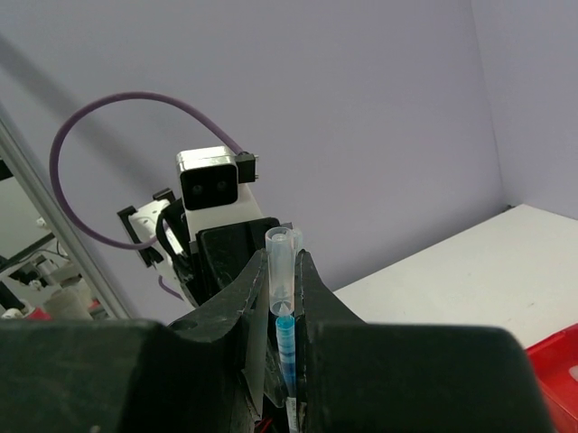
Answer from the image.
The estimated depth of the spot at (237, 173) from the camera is 11 in.
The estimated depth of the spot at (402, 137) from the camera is 33 in.
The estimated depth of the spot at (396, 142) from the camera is 33 in.
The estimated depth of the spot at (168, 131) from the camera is 28 in.
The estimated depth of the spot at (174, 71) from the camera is 27 in.
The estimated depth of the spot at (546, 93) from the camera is 28 in.
